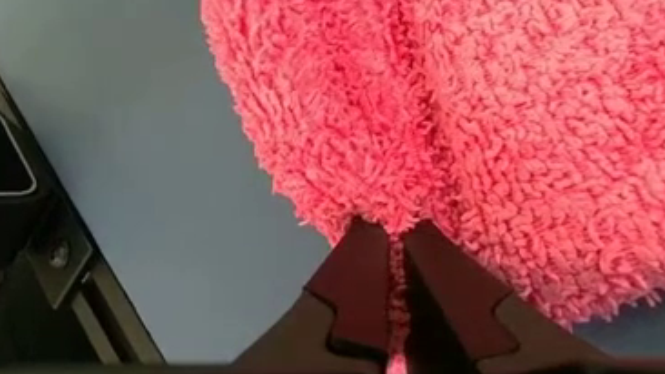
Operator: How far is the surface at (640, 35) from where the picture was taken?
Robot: The depth is 100 mm.
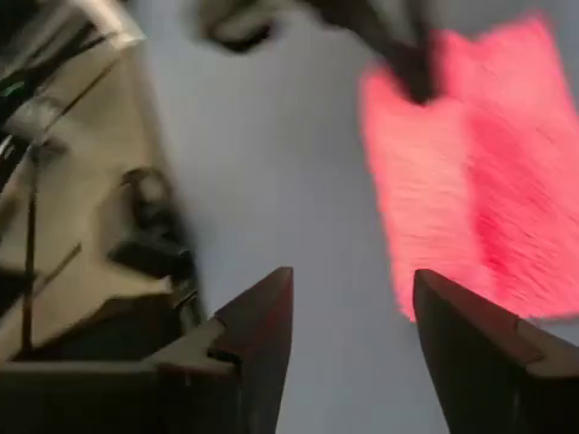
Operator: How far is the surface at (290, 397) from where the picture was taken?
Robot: The depth is 197 mm.
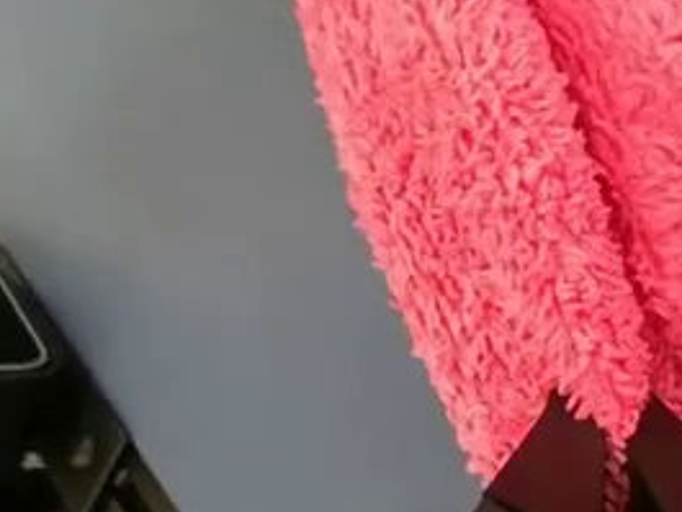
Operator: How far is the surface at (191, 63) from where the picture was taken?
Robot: The depth is 186 mm.
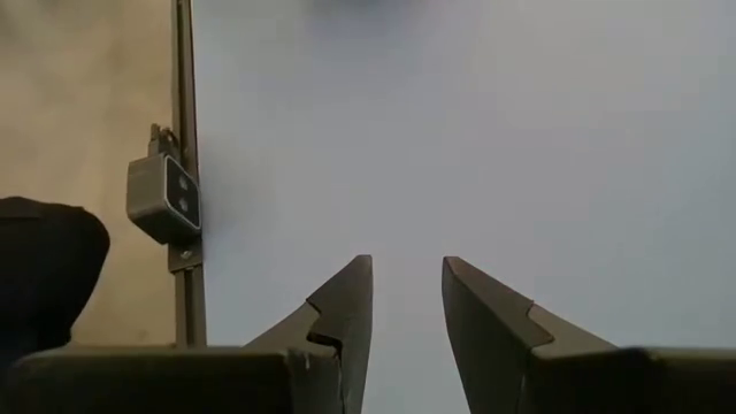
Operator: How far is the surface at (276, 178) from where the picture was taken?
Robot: The depth is 313 mm.
